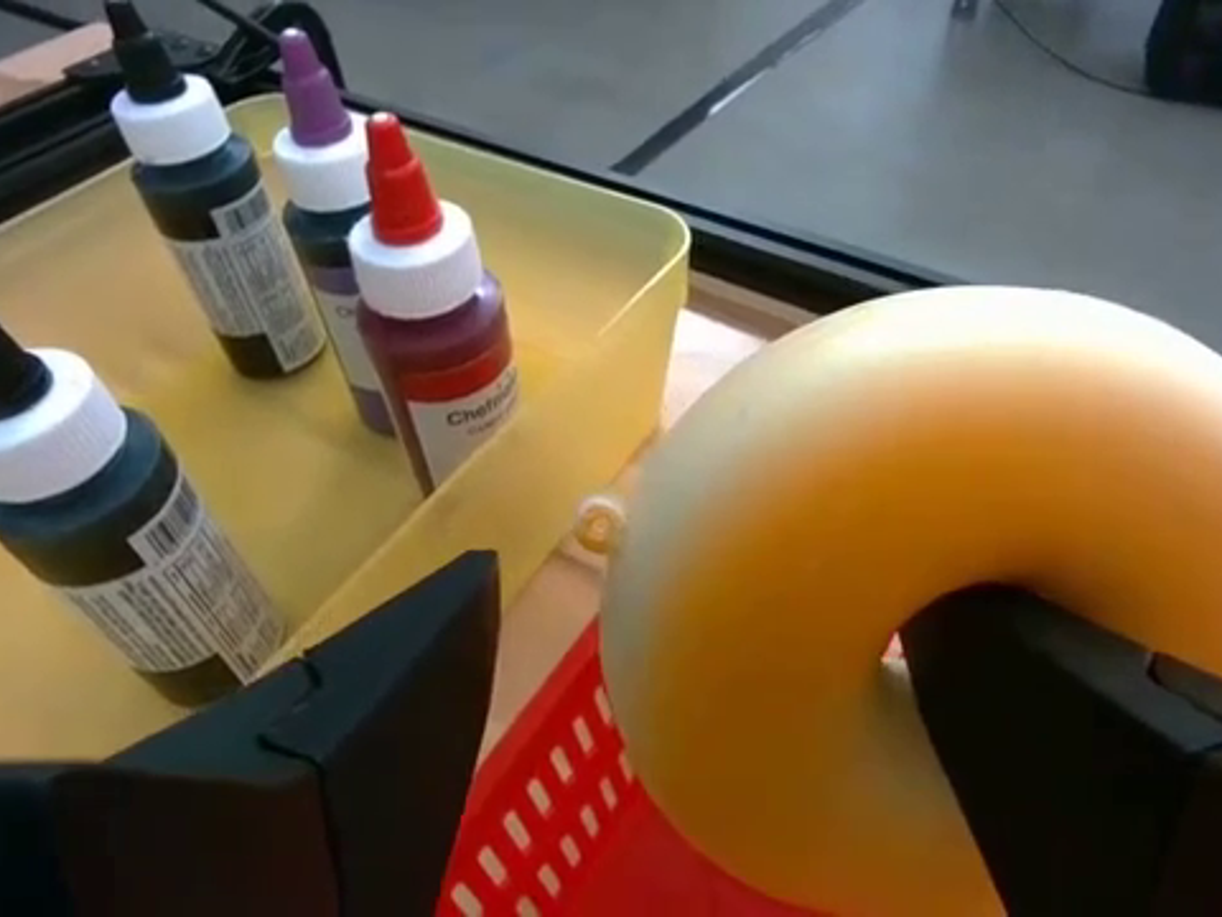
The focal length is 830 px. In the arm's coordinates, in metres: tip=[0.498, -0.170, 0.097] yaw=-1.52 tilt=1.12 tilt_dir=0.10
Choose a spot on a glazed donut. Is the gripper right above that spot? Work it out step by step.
Glazed donut: at (950, 510)
Going straight down, the gripper lands at: (722, 591)
Offset right in the picture ~ 0.023 m
Offset up in the picture ~ -0.010 m (measured in the arm's xy plane; from this camera angle, the point appears above the landing spot)
Picture right, in the arm's axes = (cos(yaw), sin(yaw)) = (cos(-1.52), sin(-1.52)) = (0.051, -0.999)
Picture up, in the arm's axes = (-sin(yaw), cos(yaw)) = (0.999, 0.051)
Move = offset right * picture right + offset up * picture up = 0.023 * (0.051, -0.999) + (-0.010) * (0.999, 0.051) = (-0.009, -0.023) m
Goal = tip + move = (0.498, -0.170) + (-0.009, -0.023) = (0.489, -0.193) m
Distance to move = sqrt((-0.009)**2 + (-0.023)**2) = 0.025 m
Lined up (within 0.02 m)? 0.025 >= 0.02, so no
